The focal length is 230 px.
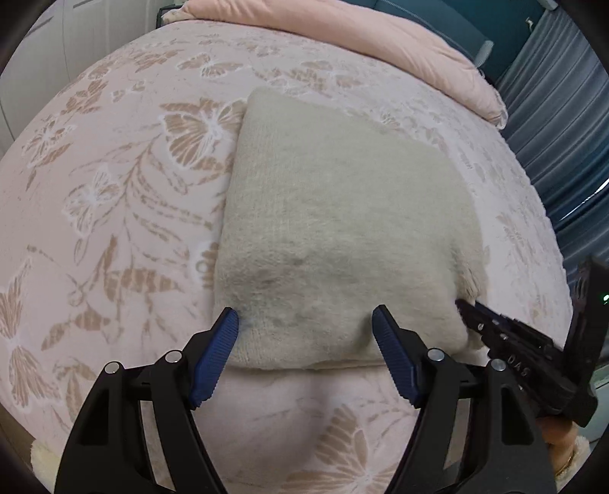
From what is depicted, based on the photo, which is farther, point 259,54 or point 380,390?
point 259,54

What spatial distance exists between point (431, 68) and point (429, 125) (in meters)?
0.609

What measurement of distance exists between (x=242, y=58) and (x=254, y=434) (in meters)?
0.543

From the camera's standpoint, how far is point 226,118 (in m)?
0.238

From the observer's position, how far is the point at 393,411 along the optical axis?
0.479 feet

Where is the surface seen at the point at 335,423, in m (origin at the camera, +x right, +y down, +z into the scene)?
(0.023, 0.127, 0.132)

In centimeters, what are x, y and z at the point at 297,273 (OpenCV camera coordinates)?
(-0.3, 1.3, 11.8)

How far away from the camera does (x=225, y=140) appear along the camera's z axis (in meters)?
0.221

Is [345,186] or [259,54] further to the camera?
[259,54]

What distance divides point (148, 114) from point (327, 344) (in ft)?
1.008

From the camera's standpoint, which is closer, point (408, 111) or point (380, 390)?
point (380, 390)

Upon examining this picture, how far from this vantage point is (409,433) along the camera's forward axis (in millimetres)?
139

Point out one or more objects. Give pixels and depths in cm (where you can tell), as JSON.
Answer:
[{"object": "pink quilt", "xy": [362, 35]}, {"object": "butterfly-print bedspread", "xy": [113, 227], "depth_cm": 14.2}, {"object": "cream knitted garment", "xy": [342, 227], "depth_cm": 13.5}, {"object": "butterfly-patterned bedspread", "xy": [113, 189], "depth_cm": 15.4}]

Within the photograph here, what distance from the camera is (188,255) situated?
15.7cm

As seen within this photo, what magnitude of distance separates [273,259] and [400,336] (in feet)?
0.228

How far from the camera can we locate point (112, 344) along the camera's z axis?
10.8cm

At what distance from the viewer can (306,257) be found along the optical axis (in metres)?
0.120

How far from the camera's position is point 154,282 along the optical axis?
5.47 inches
